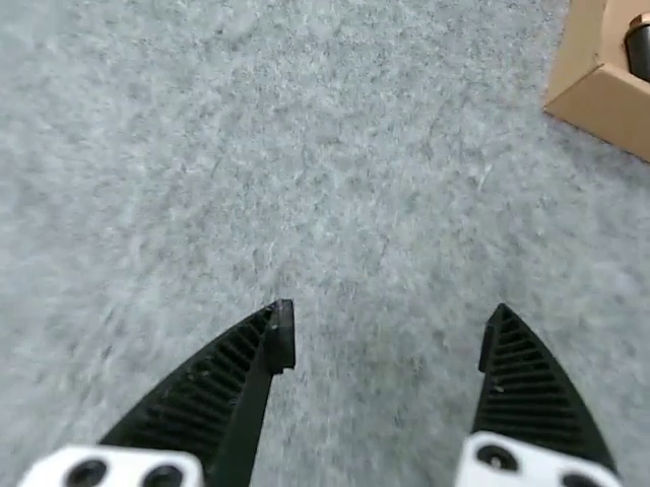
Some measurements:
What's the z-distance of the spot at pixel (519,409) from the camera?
9.1 cm
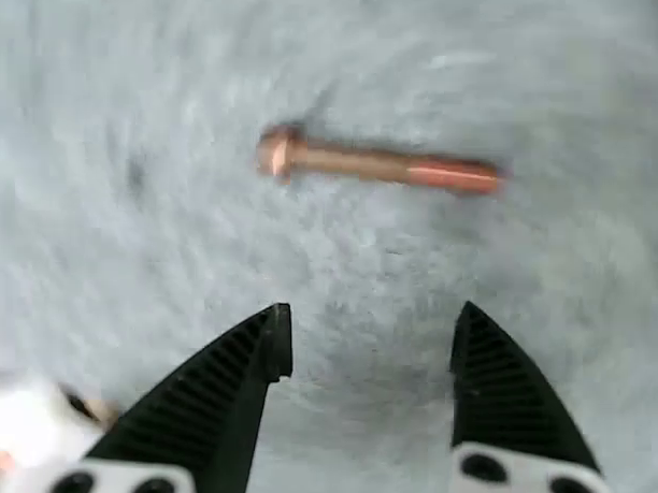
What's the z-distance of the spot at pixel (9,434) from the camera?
24.0 cm
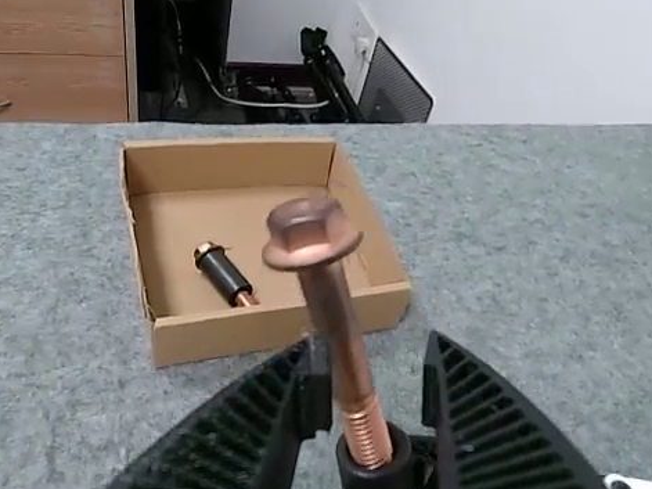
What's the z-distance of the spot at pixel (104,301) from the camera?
41.8 cm
